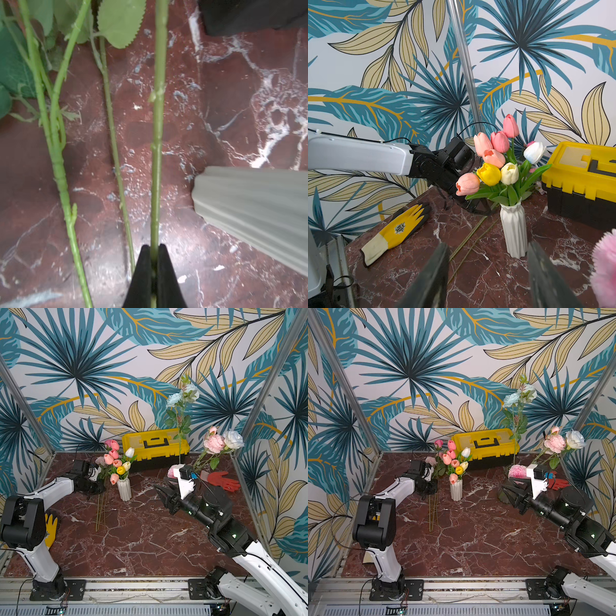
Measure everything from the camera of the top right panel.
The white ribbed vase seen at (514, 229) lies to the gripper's right.
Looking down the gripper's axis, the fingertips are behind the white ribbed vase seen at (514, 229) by 23.4 cm.
